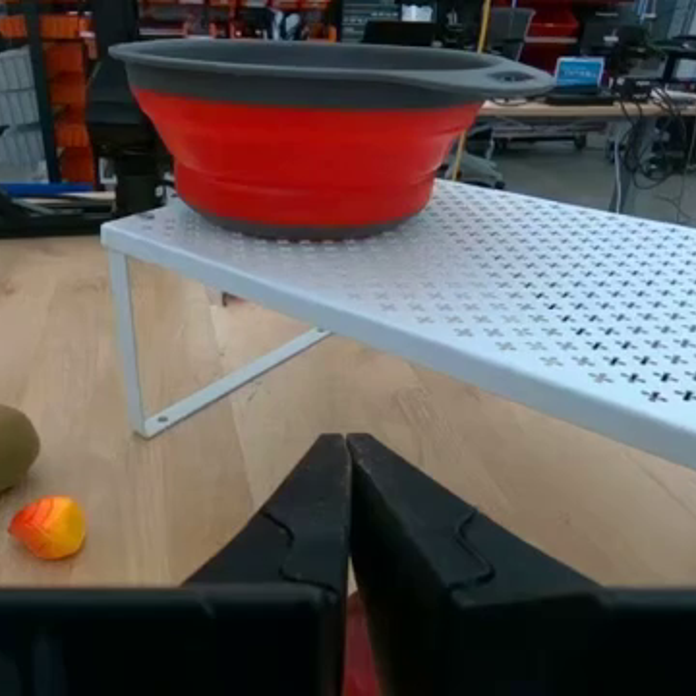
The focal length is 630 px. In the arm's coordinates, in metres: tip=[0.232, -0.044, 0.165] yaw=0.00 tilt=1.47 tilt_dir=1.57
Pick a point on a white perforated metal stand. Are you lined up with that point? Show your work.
White perforated metal stand: at (685, 337)
Spot straight below the gripper: below the picture
Offset right in the picture ≈ 0.134 m
Offset up in the picture ≈ 0.113 m
Picture right, in the arm's axes = (cos(yaw), sin(yaw)) = (cos(0.00), sin(0.00)) = (1.000, 0.000)
Picture up, in the arm's axes = (-sin(yaw), cos(yaw)) = (0.000, 1.000)
Move = offset right × picture right + offset up × picture up = 0.134 × (1.000, 0.000) + 0.113 × (0.000, 1.000) = (0.134, 0.113) m
Target = tip + move = (0.232, -0.044) + (0.134, 0.113) = (0.366, 0.069) m
Distance to move = √(0.134² + 0.113²) = 0.175 m
Lined up (within 0.02 m)? 0.175 ≥ 0.02, so no
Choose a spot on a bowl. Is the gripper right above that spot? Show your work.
Bowl: at (306, 126)
Spot straight below the gripper: below the picture
Offset right in the picture ≈ -0.002 m
Offset up in the picture ≈ 0.169 m
Picture right, in the arm's axes = (cos(yaw), sin(yaw)) = (cos(0.00), sin(0.00)) = (1.000, 0.000)
Picture up, in the arm's axes = (-sin(yaw), cos(yaw)) = (0.000, 1.000)
Move = offset right × picture right + offset up × picture up = -0.002 × (1.000, 0.000) + 0.169 × (0.000, 1.000) = (-0.002, 0.169) m
Target = tip + move = (0.232, -0.044) + (-0.002, 0.169) = (0.230, 0.125) m
Distance to move = √((-0.002)² + 0.169²) = 0.169 m
Lined up (within 0.02 m)? 0.169 ≥ 0.02, so no
